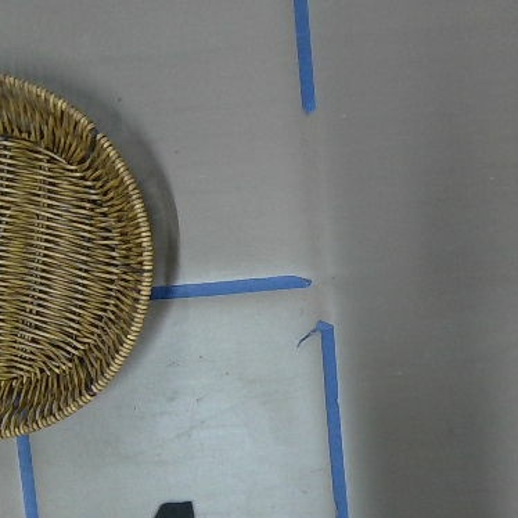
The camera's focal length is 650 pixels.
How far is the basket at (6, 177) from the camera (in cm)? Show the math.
Actual size ≈ 24.1 cm
Edges: (15, 78), (15, 435)
Size in pixels = 435 − 78 = 357 px
Depth = focal length × actual size ÷ size in pixels = 650 × 24.1 ÷ 357 = 43.9 cm
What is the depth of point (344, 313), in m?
0.473
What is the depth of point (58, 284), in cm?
47.0
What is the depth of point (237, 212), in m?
0.465
